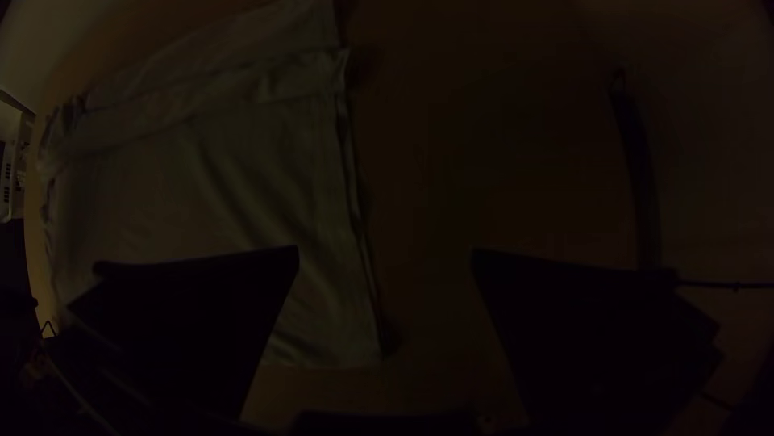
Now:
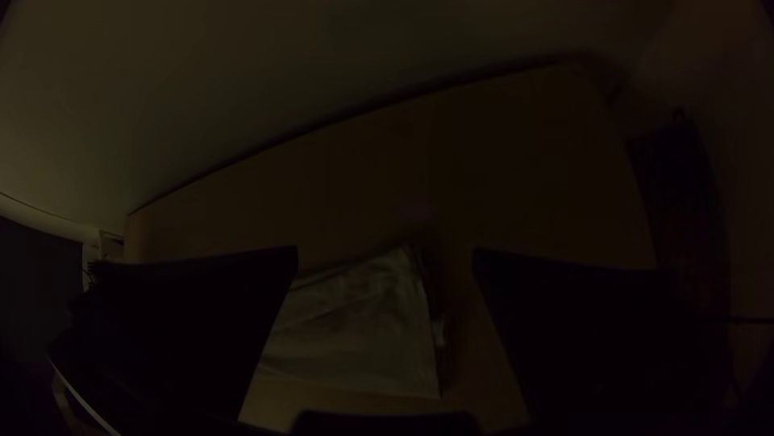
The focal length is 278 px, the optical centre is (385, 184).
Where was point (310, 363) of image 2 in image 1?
[173, 133]
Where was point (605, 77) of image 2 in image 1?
out of view
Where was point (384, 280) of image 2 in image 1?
[288, 19]
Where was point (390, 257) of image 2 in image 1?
[301, 0]
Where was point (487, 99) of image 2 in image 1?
out of view
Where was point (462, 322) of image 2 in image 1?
[372, 62]
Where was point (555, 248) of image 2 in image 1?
[484, 18]
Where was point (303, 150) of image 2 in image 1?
out of view
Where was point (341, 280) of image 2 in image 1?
[240, 26]
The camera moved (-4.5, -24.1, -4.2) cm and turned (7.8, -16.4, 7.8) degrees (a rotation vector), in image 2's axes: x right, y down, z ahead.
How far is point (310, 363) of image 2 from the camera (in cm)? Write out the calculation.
In image 1: (173, 133)
Lens distortion: too large to triangulate
Depth ≈ 31.6 cm
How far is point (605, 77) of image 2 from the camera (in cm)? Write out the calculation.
In image 1: out of view, so can't triangulate
Depth ≈ 42.9 cm
